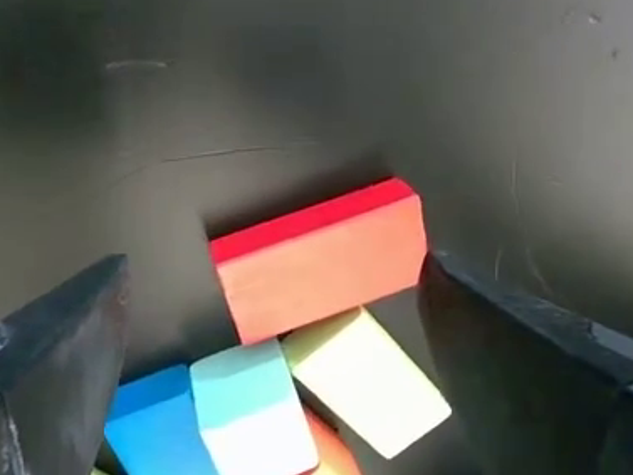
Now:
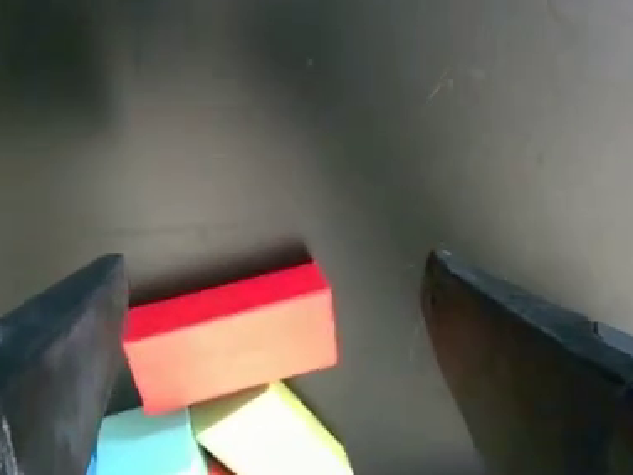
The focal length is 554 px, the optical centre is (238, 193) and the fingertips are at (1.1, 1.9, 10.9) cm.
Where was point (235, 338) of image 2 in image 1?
[326, 256]
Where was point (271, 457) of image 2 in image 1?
[364, 393]
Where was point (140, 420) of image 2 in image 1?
[236, 355]
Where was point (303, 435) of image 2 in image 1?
[396, 368]
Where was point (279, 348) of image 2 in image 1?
[370, 265]
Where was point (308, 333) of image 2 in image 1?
[397, 247]
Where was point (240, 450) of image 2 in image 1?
[332, 385]
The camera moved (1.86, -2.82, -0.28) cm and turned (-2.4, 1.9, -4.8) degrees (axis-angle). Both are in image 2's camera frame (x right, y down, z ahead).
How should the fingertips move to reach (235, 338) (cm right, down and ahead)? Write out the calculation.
In image 1: (326, 256)
Lens distortion: small
With the camera's turn undone = (326, 256) rotated by (2.4, -1.9, 4.8) degrees = (302, 239)
Parallax in y = 239 - 338 = -99 px
Pixels from centre = 239 - 193 = 46 px
Depth = (focal length * move down - pixels from centre * move ahead) / parallax = (554 * (-2.82) - 46 * (-0.28)) / (-99) = (-1562.28 - (-12.88)) / (-99) = -1549.4 / (-99) = 15.7 cm
Right of the camera = (x - centre x) * depth / focal length = (235 - 238) * 15.7 / 554 = -0.1 cm
Down from the camera = (y - centre y) * depth / focal length = (338 - 193) * 15.7 / 554 = 4.1 cm
Offset = (right, down, depth) - fingertips = (-0.1, 4.1, 15.7) - (1.1, 1.9, 10.9) = (-1.2, 2.2, 4.8) cm
Is that point where the fingertips would close? no
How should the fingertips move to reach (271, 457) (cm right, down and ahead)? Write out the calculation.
In image 1: (364, 393)
Lens distortion: small
With the camera's turn undone = (364, 393) rotated by (2.4, -1.9, 4.8) degrees = (327, 375)
Parallax in y = 375 - 457 = -82 px
Pixels from centre = 375 - 193 = 182 px
Depth = (focal length * move down - pixels from centre * move ahead) / parallax = (554 * (-2.82) - 182 * (-0.28)) / (-82) = (-1562.28 - (-50.96)) / (-82) = -1511.32 / (-82) = 18.4 cm
Right of the camera = (x - centre x) * depth / focal length = (271 - 238) * 18.4 / 554 = 1.1 cm
Down from the camera = (y - centre y) * depth / focal length = (457 - 193) * 18.4 / 554 = 8.8 cm
Offset = (right, down, depth) - fingertips = (1.1, 8.8, 18.4) - (1.1, 1.9, 10.9) = (0.0, 6.9, 7.5) cm
Is that point where the fingertips would close? no
